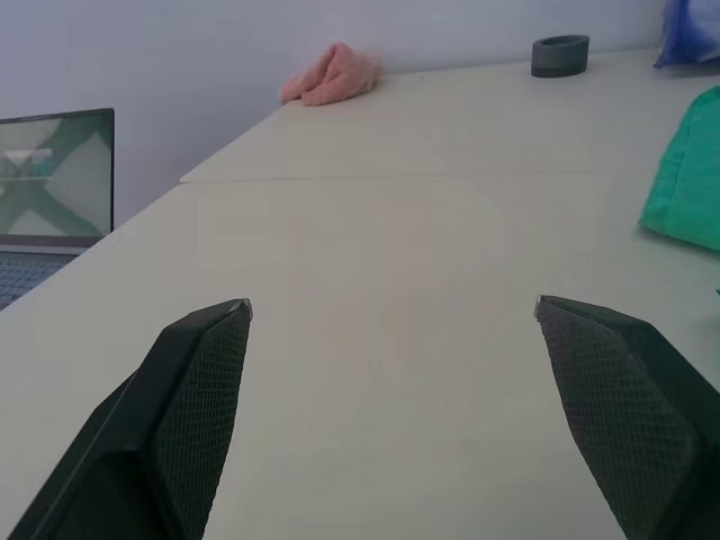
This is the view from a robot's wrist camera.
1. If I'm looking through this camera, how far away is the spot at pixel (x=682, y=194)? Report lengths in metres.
Depth: 0.251 m.
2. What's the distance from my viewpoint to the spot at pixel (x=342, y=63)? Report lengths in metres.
Depth: 0.615 m.
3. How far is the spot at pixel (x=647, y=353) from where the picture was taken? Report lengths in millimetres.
68 mm, roughly.
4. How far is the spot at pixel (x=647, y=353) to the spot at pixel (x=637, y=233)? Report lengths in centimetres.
Straight line: 20.6 cm.
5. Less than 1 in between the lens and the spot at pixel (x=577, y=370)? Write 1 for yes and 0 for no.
0
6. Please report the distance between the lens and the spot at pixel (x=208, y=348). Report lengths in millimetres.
Depth: 76 mm.
